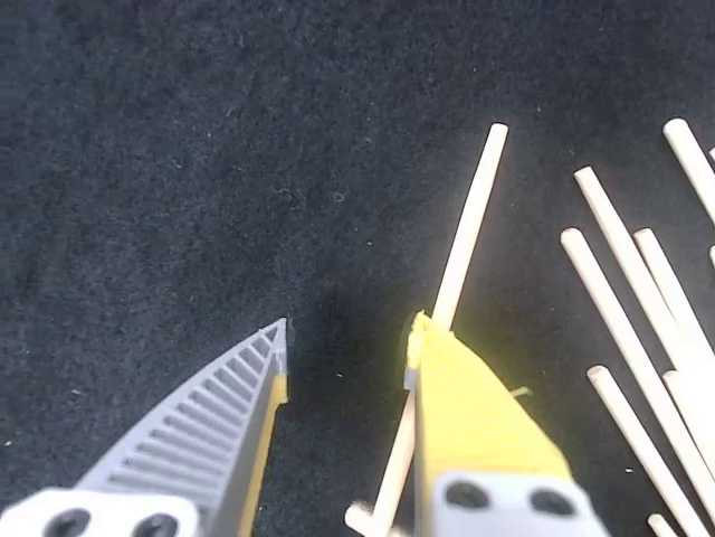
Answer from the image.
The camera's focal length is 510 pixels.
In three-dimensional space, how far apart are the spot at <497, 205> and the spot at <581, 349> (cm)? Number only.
5
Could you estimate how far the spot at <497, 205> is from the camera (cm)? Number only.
15
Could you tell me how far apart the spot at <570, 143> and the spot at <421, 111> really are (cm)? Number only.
4
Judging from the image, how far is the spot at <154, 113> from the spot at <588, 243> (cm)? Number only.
13
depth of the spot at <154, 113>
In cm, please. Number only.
14
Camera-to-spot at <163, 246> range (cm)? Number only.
14
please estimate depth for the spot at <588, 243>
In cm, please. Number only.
15
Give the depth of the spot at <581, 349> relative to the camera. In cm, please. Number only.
15
